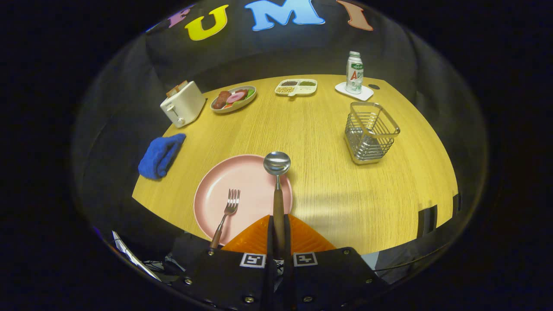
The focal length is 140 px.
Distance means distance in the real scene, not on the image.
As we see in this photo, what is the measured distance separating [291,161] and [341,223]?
17.2cm

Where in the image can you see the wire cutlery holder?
(371,134)

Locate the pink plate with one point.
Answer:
(216,203)

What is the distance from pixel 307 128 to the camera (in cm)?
34.8

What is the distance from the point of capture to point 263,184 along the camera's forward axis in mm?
268

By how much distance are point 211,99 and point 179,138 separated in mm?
369

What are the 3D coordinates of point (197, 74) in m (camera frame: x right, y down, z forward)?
(-0.528, -0.641, 0.619)

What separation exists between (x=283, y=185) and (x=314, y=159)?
93 mm

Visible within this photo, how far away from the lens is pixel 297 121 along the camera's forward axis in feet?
1.219

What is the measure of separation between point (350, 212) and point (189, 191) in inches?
14.23

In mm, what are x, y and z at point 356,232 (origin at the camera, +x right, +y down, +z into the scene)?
(126, 135, 180)

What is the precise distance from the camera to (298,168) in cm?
28.2

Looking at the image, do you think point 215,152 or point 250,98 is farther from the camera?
point 250,98

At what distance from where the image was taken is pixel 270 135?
35.8 centimetres

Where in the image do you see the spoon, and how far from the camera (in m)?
(277, 172), 0.204 m

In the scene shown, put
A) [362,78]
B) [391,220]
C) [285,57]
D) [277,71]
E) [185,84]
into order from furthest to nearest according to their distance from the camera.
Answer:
[277,71], [285,57], [185,84], [362,78], [391,220]

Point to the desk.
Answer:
(311,129)

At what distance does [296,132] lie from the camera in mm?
345

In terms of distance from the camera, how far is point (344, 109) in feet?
1.217

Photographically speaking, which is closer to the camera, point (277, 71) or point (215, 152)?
point (215, 152)

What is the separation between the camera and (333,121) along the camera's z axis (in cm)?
34.5
